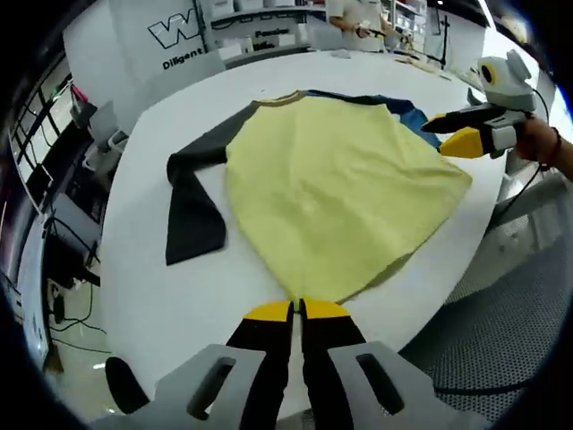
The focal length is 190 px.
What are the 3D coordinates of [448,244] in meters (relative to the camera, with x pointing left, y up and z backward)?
(-0.189, -0.035, -0.168)

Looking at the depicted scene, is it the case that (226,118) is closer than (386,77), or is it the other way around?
(226,118)

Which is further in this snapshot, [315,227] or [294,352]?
[315,227]

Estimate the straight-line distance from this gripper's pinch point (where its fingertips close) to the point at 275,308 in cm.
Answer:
3.2

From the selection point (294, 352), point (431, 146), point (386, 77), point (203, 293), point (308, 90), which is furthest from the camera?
point (386, 77)

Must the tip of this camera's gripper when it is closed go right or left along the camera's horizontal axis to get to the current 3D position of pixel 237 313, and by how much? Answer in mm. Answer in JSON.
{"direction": "left", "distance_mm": 48}

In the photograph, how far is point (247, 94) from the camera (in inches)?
17.82

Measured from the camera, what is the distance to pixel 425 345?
116mm

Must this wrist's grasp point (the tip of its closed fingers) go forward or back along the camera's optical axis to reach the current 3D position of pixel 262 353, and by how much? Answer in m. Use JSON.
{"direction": "back", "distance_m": 0.067}

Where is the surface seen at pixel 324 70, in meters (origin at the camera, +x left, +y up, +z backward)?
(-0.127, 0.546, -0.557)

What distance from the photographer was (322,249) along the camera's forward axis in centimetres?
18.6

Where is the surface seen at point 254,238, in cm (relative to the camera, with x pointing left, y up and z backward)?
(3.9, -2.5, -20.0)

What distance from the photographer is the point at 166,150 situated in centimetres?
34.2

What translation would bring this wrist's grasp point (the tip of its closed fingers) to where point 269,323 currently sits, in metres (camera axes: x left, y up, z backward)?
(0.007, -0.001, 0.046)

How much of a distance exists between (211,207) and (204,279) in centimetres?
9.0

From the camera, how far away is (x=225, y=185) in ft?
0.83

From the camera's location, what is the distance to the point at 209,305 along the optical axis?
0.17m

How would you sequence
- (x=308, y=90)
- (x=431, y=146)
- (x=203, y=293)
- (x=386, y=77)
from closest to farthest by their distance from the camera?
(x=203, y=293) → (x=431, y=146) → (x=308, y=90) → (x=386, y=77)

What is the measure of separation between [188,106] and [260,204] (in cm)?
54.4

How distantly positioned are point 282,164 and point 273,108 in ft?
0.62

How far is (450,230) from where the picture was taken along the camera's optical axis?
0.579ft

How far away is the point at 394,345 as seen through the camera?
12.5cm

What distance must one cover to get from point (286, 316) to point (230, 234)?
143 millimetres

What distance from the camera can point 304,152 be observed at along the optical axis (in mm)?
266

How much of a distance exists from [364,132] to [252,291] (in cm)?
29.6

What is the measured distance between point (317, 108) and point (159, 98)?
3.194 ft
